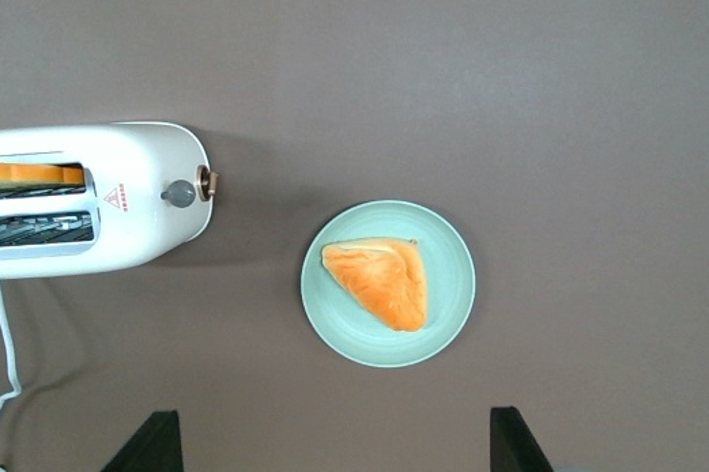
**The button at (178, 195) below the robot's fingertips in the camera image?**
no

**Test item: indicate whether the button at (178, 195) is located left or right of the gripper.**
left

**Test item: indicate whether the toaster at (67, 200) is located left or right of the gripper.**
left

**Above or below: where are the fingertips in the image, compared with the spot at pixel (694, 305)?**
below

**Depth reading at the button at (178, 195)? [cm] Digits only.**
45.5

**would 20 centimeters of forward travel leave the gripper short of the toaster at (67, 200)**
yes

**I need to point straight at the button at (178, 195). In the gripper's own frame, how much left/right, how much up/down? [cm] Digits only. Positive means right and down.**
[-16.1, -4.0]

